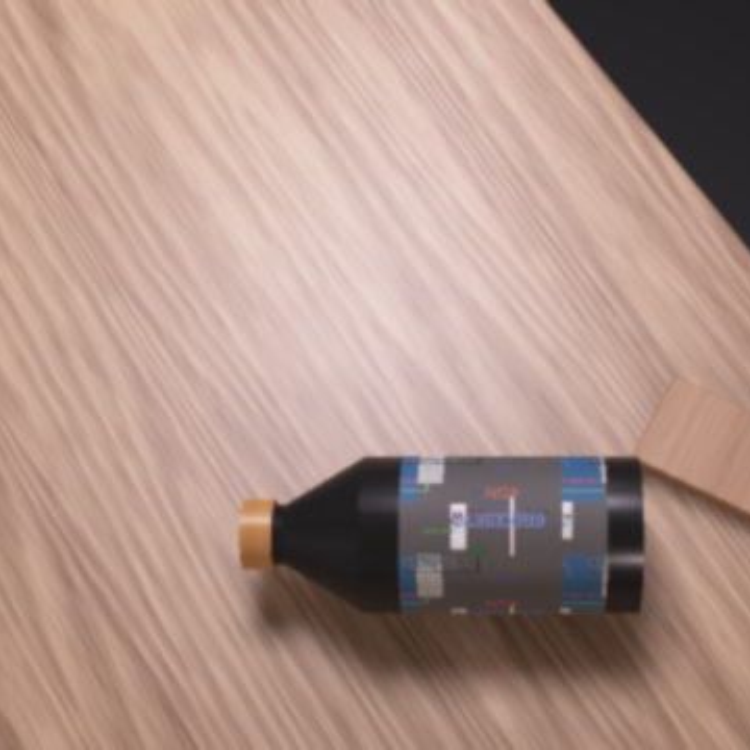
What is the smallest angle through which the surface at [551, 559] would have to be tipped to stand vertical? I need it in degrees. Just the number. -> 53
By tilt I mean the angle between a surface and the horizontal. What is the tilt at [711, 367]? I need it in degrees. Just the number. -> 0
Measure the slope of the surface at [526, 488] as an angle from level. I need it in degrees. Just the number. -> 16
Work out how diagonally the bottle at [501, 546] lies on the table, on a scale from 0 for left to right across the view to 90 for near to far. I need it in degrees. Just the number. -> 2
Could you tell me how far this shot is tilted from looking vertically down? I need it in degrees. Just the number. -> 25
